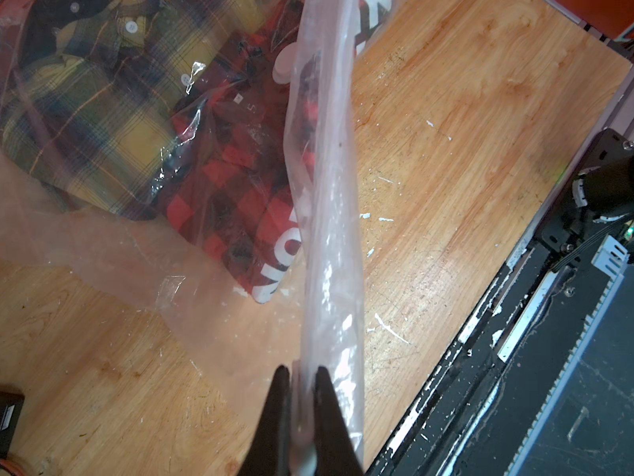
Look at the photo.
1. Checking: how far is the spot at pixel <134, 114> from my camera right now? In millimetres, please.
Estimated at 267 millimetres.
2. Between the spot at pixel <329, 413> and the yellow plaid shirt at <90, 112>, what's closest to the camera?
The nearer one is the spot at pixel <329, 413>.
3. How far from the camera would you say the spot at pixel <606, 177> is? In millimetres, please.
About 342 millimetres.
